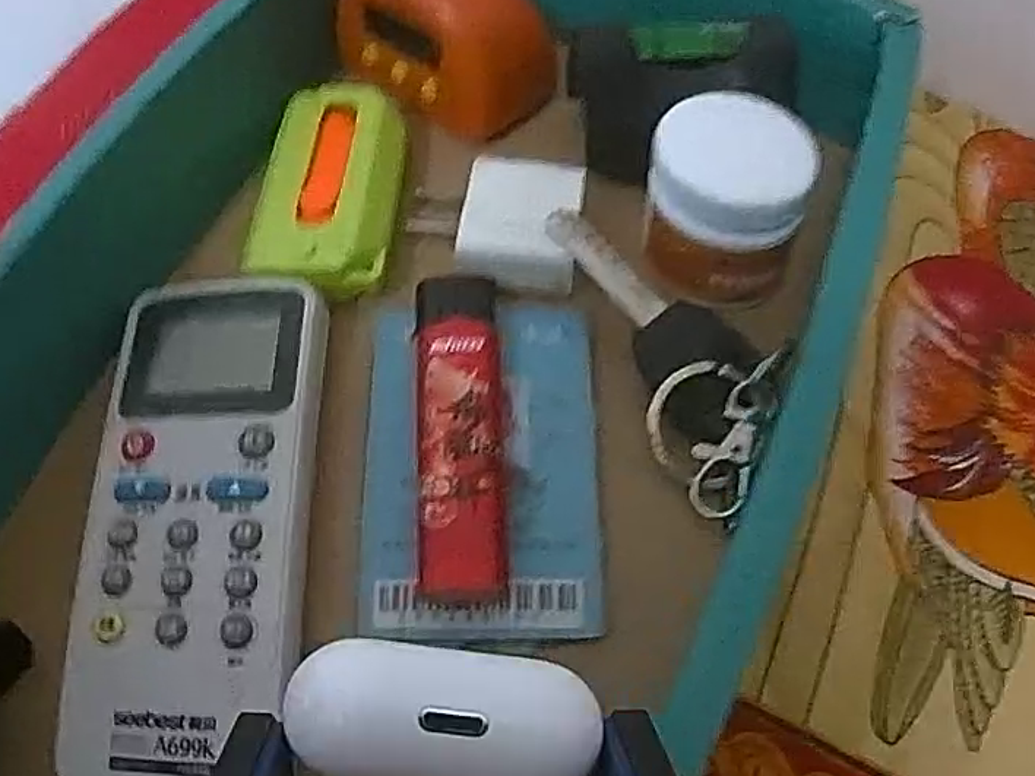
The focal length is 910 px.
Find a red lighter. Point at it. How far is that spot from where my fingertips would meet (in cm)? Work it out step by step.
Where the fingertips would meet: at (440, 755), depth ≈ 12.9 cm
Red lighter: at (459, 437), depth ≈ 18.8 cm
Ahead = object depth - fingertip depth = 18.8 - 12.9 = 5.9 cm
Right of the fingertips ≈ 0.4 cm
Down from the fingertips ≈ -5.1 cm
Total distance = √(ahead² + right² + down²) = √(5.9² + 0.4² + (-5.1)²) = 7.8 cm
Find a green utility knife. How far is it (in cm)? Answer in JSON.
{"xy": [328, 189], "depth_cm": 21.6}
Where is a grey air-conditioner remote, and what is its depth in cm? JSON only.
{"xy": [201, 518], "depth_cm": 18.0}
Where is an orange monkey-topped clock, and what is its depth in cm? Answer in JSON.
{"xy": [442, 35], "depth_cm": 21.7}
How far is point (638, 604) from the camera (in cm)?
18.1
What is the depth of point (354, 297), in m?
0.22
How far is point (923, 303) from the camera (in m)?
0.21
